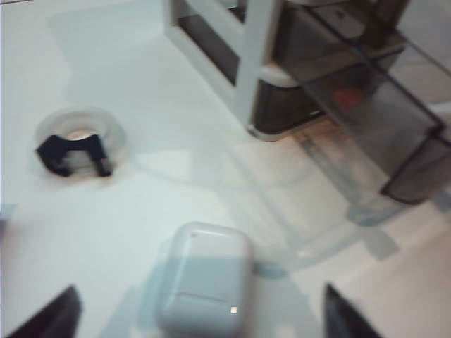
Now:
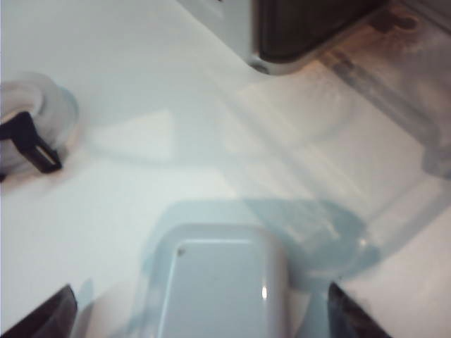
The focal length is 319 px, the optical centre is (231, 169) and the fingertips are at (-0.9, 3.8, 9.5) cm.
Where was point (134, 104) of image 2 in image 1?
[166, 141]
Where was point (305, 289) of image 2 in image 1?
[262, 275]
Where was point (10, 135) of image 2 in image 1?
[86, 148]
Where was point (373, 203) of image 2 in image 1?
[311, 232]
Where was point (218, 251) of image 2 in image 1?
[215, 238]
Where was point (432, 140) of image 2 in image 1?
[354, 200]
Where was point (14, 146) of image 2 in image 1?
[87, 155]
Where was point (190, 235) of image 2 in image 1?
[198, 228]
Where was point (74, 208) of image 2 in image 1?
[117, 203]
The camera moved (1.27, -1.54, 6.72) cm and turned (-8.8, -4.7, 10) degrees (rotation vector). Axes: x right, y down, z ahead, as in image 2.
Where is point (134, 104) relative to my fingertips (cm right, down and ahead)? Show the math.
Match in image 1: (166, 141)
Lens distortion: small
With the camera's turn undone = (166, 141) rotated by (8.8, 4.7, -10) degrees = (183, 101)
Parallax in x = 183 - 134 = 49 px
Pixels from centre = 183 - 231 = -48 px
Depth = (focal length * move right - pixels from centre * move ahead) / parallax = (319 * 1.27 - (-48) * 6.72) / 49 = (405.13 - (-322.56)) / 49 = 727.69 / 49 = 14.9 cm
Right of the camera = (x - centre x) * depth / focal length = (134 - 231) * 14.9 / 319 = -4.5 cm
Down from the camera = (y - centre y) * depth / focal length = (104 - 169) * 14.9 / 319 = -3.0 cm
From the fingertips = (right, down, depth) - fingertips = (-4.5, -3.0, 14.9) - (-0.9, 3.8, 9.5) = (-3.6, -6.8, 5.4) cm
Would closing now pinch that exact spot? no
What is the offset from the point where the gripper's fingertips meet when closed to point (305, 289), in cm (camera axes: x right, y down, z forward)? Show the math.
Match in image 1: (262, 275)
Lens distortion: small
With the camera's turn undone = (262, 275) rotated by (8.8, 4.7, -10) degrees = (300, 215)
Parallax in y = 215 - 289 = -74 px
Pixels from centre = 215 - 169 = 46 px
Depth = (focal length * move down - pixels from centre * move ahead) / parallax = (319 * (-1.54) - 46 * 6.72) / (-74) = (-491.26 - 309.12) / (-74) = -800.38 / (-74) = 10.8 cm
Right of the camera = (x - centre x) * depth / focal length = (305 - 231) * 10.8 / 319 = 2.5 cm
Down from the camera = (y - centre y) * depth / focal length = (289 - 169) * 10.8 / 319 = 4.1 cm
From the fingertips = (right, down, depth) - fingertips = (2.5, 4.1, 10.8) - (-0.9, 3.8, 9.5) = (3.4, 0.3, 1.3) cm
Would closing now pinch that exact spot? maybe
